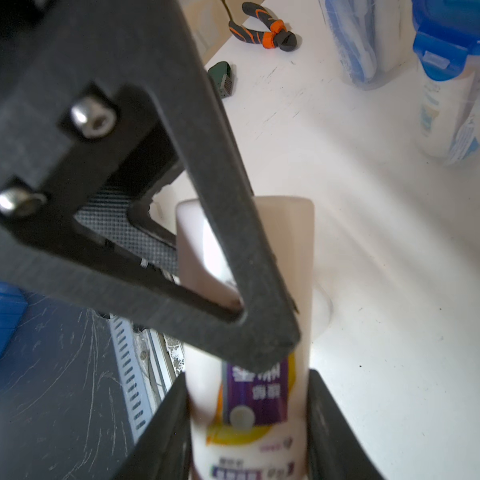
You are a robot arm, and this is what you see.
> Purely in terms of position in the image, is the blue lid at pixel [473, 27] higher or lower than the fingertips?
Higher.
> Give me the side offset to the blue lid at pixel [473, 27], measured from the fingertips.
Right by 123 millimeters.
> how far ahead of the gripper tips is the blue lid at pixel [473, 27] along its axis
116 millimeters.
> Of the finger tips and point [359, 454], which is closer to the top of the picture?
The finger tips.
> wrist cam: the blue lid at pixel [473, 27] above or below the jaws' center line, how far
Up by 117 millimeters.
